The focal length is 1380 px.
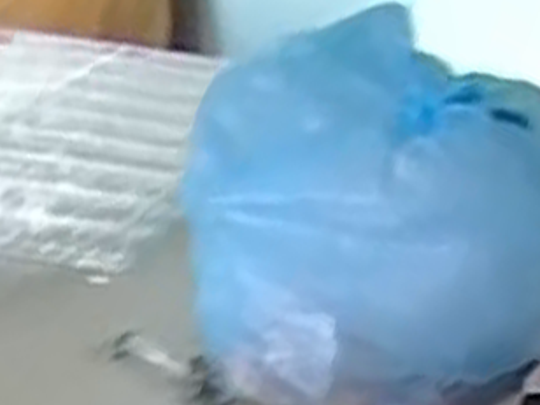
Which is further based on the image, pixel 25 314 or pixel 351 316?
pixel 25 314

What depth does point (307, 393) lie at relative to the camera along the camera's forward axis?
0.750 m

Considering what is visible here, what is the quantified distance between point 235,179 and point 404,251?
0.121 metres

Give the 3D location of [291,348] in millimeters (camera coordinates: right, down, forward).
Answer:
(12, 79, 751)

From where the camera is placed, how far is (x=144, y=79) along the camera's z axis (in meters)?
1.095

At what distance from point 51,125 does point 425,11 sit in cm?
175.4

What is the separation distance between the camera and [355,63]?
84.2 centimetres

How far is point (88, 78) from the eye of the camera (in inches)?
43.05

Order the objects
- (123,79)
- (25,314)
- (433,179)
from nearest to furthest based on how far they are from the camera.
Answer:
1. (433,179)
2. (25,314)
3. (123,79)

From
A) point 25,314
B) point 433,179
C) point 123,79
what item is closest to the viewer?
point 433,179

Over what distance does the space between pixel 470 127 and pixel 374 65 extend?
9.9 cm

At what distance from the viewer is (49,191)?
91.7 cm

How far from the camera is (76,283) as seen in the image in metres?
0.836

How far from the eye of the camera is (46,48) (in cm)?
116.4

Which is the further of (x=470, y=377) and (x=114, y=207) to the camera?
(x=114, y=207)

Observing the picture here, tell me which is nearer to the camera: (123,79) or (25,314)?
(25,314)

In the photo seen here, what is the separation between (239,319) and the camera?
0.760 metres

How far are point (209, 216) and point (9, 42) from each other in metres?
0.442

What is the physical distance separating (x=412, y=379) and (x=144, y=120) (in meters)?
0.365

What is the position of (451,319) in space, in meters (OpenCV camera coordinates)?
(0.100, 0.065, 0.756)

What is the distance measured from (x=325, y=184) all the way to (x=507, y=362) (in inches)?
5.66

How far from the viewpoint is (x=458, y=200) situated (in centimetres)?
74.3

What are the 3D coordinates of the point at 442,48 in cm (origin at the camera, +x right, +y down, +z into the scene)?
(36.2, -32.4, 288.0)
